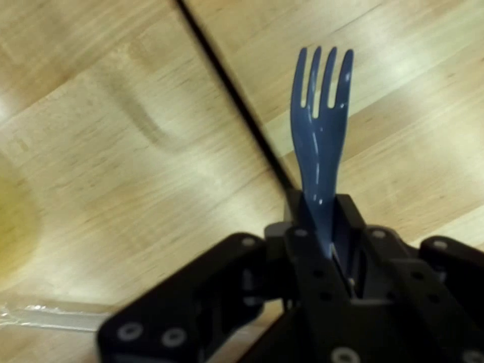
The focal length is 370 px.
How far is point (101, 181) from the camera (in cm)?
27.1
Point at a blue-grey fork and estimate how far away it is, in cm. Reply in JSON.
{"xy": [317, 131], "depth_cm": 16.3}
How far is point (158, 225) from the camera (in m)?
0.277
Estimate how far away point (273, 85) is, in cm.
25.3
